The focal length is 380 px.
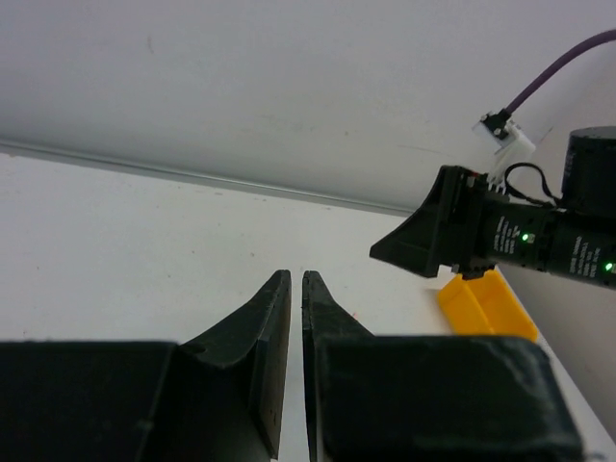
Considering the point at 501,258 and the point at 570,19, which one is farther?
the point at 570,19

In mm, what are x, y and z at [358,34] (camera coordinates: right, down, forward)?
(79, -332, 613)

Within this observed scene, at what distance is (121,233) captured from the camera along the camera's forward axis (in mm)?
551

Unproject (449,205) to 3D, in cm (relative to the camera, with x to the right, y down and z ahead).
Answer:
(11.3, -2.5, 30.6)

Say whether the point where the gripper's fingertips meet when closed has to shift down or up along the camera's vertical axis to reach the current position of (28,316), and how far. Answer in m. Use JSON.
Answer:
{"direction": "down", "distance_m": 0.075}

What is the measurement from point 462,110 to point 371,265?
0.368 m

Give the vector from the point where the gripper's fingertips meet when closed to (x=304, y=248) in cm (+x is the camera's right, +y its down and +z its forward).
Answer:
(-0.5, 0.6, 52.0)

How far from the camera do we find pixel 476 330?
641 millimetres

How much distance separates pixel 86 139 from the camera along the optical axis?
650 mm

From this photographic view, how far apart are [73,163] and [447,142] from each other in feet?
2.360

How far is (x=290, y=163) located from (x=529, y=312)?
0.628 metres

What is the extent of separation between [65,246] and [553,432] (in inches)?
23.20

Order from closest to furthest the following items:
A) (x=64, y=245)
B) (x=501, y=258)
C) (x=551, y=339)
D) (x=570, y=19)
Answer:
1. (x=501, y=258)
2. (x=64, y=245)
3. (x=570, y=19)
4. (x=551, y=339)

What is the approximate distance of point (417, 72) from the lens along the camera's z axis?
0.680 metres

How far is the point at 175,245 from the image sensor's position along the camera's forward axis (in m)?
0.572

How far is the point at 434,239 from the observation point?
0.312 metres

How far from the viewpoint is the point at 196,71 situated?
608 mm

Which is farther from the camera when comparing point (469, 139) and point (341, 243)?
point (469, 139)

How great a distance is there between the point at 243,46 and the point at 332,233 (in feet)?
1.172

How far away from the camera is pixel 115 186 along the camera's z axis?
60.9 cm

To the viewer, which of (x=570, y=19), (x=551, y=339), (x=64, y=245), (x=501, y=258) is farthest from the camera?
(x=551, y=339)

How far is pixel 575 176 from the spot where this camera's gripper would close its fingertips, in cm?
23.8

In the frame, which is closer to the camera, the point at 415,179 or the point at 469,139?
the point at 469,139

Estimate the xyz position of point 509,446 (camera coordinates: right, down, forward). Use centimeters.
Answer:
(1.5, 1.6, 2.9)

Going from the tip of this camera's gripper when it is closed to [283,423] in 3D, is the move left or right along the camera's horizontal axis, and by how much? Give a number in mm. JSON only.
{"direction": "left", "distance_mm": 27}

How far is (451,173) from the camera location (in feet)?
0.991

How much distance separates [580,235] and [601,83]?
67.7cm
